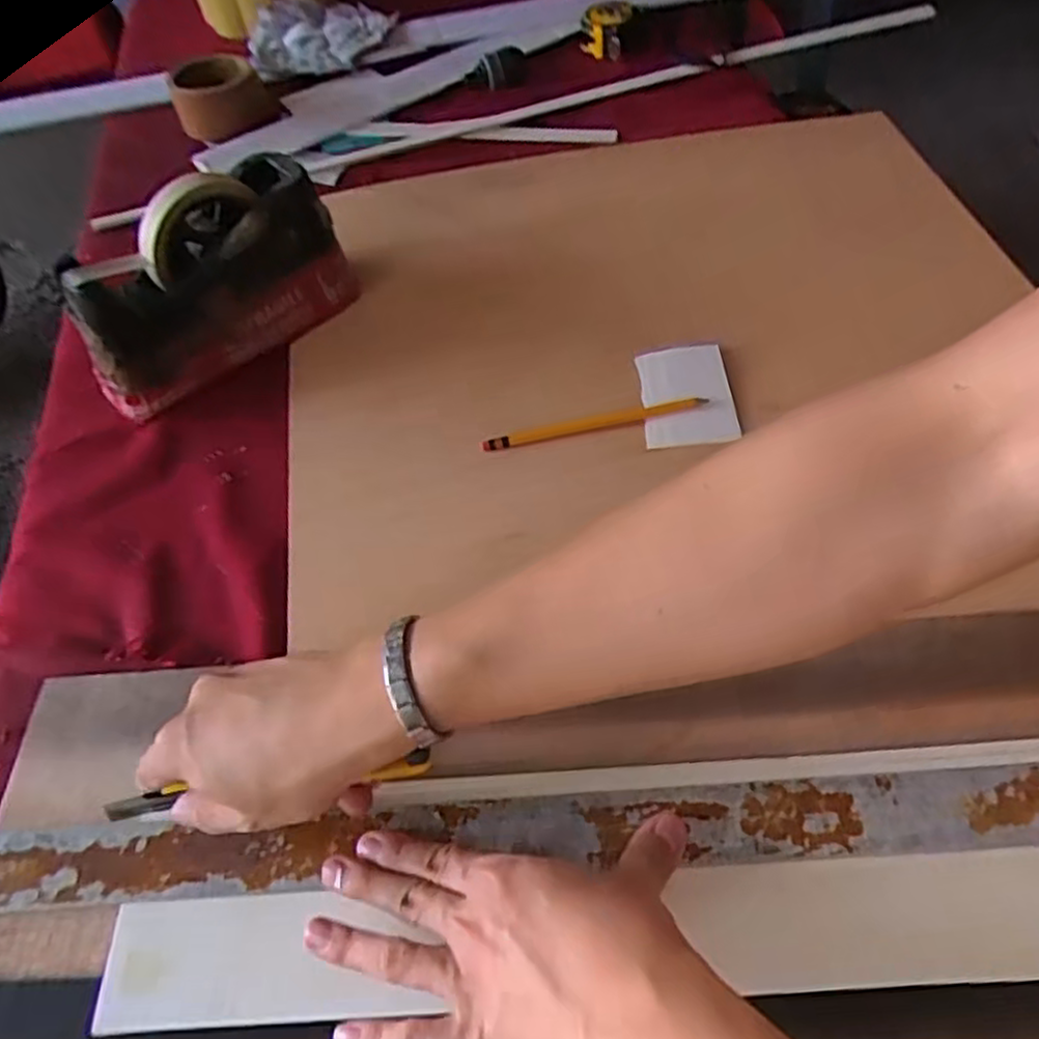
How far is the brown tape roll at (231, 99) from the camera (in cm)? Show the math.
Endpoints: (181, 127), (271, 91)
Physical size: about 10.2 cm
Size in the image = sqrt((271 - 181)^2 + (127 - 91)^2) = 97 px
Focal length: about 750 px
Depth = focal length * physical size / size in the image = 750 * 10.2 / 97 = 78.9 cm
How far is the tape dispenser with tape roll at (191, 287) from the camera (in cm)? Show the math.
Endpoints: (83, 343), (327, 208)
Physical size: about 20.7 cm
Size in the image = sqrt((327 - 83)^2 + (343 - 208)^2) = 279 px
Depth = focal length * physical size / size in the image = 750 * 20.7 / 279 = 55.6 cm
